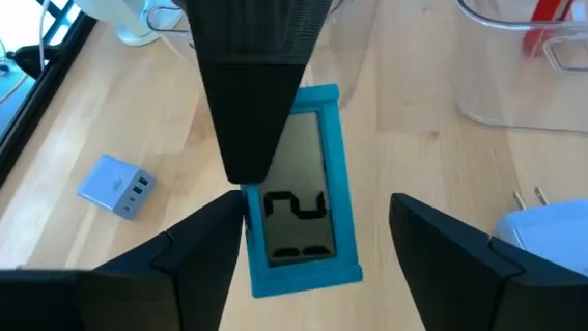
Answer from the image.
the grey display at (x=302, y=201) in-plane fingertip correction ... Left 0.2 inches; up 0.2 inches.
